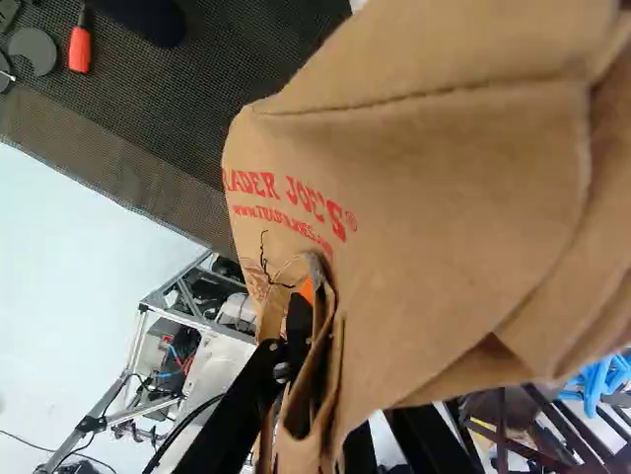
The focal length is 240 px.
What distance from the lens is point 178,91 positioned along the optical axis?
38.4 cm

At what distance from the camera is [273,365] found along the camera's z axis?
0.389 ft

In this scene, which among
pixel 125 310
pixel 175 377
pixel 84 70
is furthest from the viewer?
pixel 125 310

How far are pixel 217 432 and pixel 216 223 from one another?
1.403 feet

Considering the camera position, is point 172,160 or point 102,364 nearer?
point 172,160

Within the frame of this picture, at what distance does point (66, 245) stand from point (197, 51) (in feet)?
4.449

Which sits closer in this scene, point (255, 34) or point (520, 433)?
point (255, 34)

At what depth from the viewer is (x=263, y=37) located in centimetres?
37.7

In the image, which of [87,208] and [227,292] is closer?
[227,292]

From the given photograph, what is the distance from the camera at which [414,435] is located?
0.088 m

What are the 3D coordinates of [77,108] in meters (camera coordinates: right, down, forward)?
(-0.424, -0.237, 0.384)

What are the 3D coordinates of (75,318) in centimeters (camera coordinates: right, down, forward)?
(-138.2, 39.5, 126.1)

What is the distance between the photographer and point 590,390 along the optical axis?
3.854ft

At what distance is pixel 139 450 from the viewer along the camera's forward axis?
1.616 metres

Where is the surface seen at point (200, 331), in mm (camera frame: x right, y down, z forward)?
(-332, 225, 625)

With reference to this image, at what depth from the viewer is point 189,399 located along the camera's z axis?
556mm

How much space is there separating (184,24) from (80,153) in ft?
0.953

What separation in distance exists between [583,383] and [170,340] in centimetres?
200.9

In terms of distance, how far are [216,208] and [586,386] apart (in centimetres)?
194.6

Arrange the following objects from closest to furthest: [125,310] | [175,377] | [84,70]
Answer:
[84,70] < [175,377] < [125,310]

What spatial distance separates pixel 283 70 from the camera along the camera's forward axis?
0.394 meters

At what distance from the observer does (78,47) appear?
0.337 metres

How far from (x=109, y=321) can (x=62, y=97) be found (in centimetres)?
133.6
